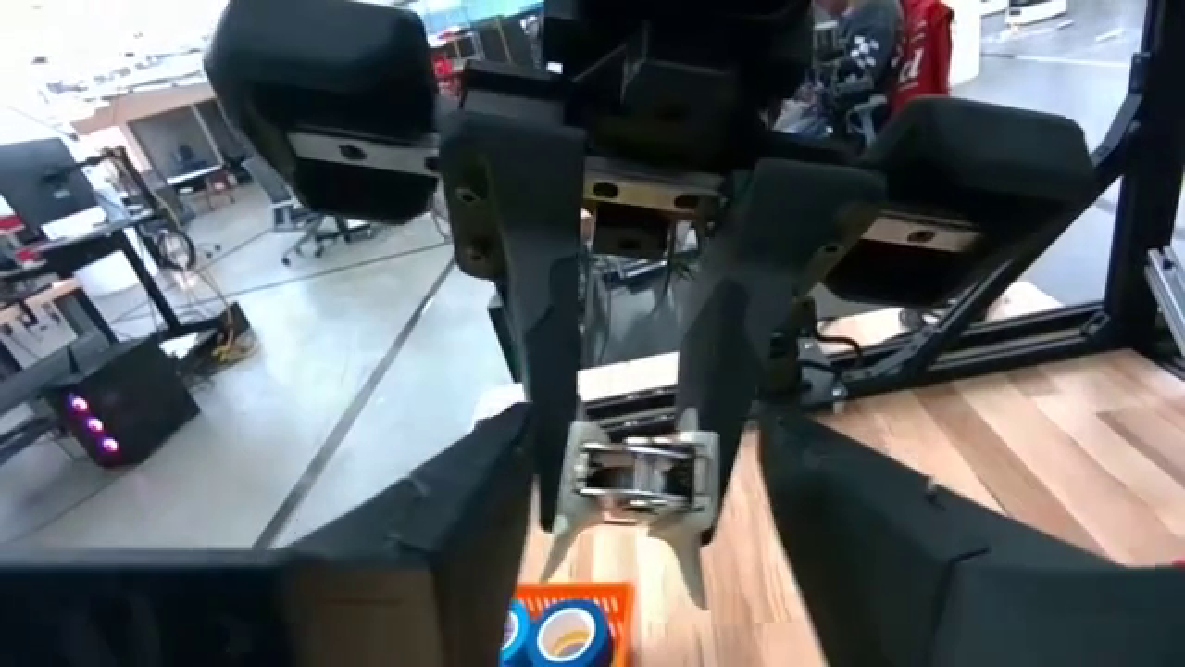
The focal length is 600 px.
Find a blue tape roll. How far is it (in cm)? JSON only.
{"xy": [569, 632], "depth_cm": 44.2}
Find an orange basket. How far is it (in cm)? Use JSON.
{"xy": [611, 595], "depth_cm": 46.4}
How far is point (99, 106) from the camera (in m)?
4.494
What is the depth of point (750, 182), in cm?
12.6
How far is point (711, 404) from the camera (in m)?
0.118
